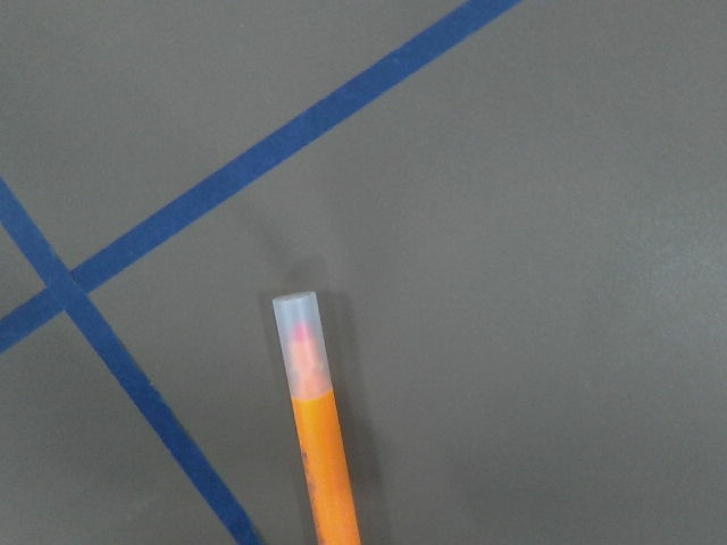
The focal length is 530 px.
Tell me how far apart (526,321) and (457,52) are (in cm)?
10.0

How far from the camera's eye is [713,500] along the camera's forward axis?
0.205m

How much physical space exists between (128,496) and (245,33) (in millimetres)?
176

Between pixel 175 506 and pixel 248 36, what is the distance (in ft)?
0.575

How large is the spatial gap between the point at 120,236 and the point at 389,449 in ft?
0.413

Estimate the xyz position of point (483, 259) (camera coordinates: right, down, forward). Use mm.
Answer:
(44, -6, 192)

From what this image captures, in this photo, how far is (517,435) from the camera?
0.659ft

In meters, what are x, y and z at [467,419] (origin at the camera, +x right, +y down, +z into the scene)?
(0.039, 0.055, 0.199)

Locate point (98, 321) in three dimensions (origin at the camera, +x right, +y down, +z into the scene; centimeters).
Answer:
(-9.7, 1.7, 19.2)

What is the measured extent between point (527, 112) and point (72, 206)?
0.165 metres

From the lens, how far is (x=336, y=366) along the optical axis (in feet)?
0.643

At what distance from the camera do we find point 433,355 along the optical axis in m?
0.196

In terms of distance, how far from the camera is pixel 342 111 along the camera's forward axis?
18.5 cm

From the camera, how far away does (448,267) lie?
192mm

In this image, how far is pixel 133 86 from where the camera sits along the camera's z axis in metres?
0.183

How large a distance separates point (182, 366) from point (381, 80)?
0.413 feet

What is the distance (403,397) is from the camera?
19.8 centimetres

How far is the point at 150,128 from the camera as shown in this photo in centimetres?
18.4
